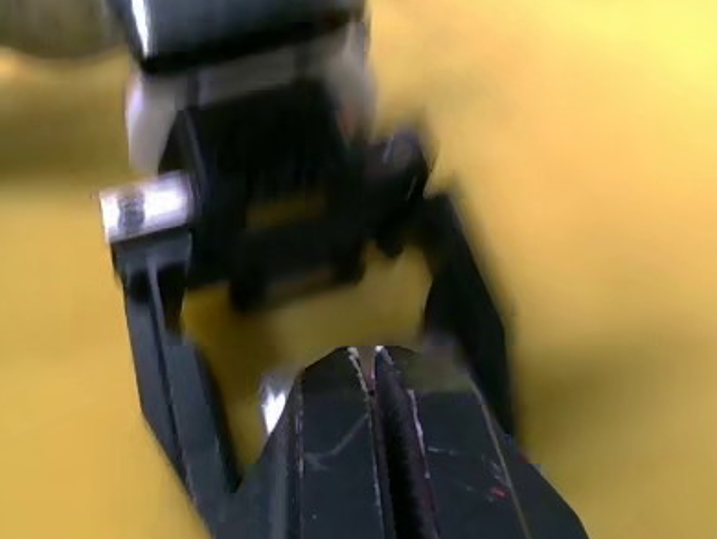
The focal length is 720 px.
Q: Less than 40 cm between the lens and point (489, 372)?
[A] Yes
[B] No
A: [A] Yes
Q: In terms of depth, which comes first from the camera: point (212, 267) or point (151, 37)?
[A] point (212, 267)
[B] point (151, 37)
A: [B] point (151, 37)
Q: What's the distance from my viewpoint to point (313, 297)?
[A] 20 cm
[B] 12 cm
[C] 33 cm
A: [A] 20 cm
